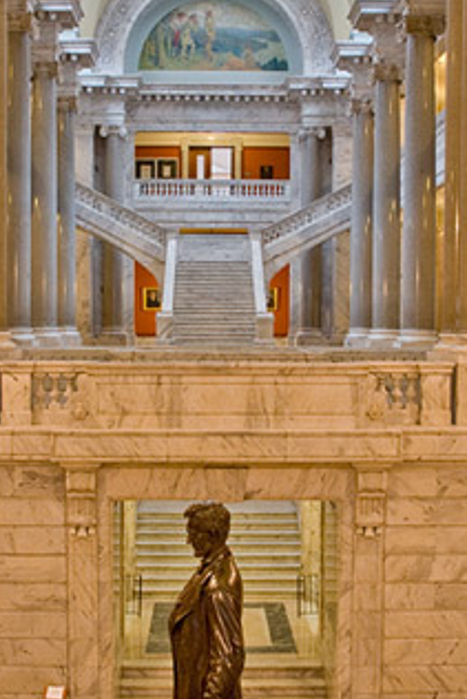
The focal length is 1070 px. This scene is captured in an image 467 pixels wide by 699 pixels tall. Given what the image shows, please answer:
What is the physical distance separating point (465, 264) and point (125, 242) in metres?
18.5

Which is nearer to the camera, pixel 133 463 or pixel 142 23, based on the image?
pixel 133 463

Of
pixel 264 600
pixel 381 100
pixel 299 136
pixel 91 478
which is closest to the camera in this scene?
pixel 91 478

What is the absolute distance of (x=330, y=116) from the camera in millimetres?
33710

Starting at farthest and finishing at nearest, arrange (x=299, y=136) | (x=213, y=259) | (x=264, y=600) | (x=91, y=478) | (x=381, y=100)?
(x=299, y=136), (x=213, y=259), (x=381, y=100), (x=264, y=600), (x=91, y=478)

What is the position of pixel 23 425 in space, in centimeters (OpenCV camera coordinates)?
(-222, 81, 1127)

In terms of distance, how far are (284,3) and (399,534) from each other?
27.6 meters

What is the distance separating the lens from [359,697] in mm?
11145

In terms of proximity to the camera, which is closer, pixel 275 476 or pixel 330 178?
pixel 275 476

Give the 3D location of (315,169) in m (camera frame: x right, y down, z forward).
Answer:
(2.57, -5.65, 33.78)

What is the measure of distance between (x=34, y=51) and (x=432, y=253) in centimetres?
938

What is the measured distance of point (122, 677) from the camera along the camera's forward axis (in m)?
13.1

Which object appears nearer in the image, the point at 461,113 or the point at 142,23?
the point at 461,113

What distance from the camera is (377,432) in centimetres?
1103

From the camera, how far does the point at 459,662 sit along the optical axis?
443 inches

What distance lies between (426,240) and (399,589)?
34.6 ft

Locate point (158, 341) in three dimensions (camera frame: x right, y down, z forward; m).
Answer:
(-1.85, -0.18, 26.34)

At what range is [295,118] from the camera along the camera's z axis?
3641 centimetres

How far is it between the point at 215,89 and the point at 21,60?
16288 mm

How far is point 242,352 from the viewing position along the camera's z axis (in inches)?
680

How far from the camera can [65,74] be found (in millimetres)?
25844

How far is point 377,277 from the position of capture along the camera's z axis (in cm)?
2315

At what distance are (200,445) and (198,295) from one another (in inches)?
659
